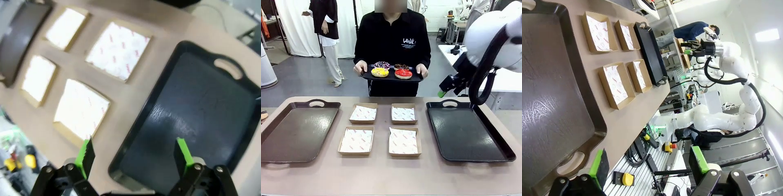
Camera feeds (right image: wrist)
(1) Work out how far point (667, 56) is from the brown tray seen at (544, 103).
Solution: 2.7 m
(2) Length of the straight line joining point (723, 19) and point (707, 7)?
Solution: 0.6 m
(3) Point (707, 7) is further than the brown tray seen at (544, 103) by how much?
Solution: 3.4 m
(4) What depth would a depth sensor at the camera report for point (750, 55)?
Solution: 3.4 m
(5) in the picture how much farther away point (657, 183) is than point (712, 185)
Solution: 0.8 m
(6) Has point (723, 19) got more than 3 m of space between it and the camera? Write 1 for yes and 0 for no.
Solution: 1
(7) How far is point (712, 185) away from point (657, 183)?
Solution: 0.9 m
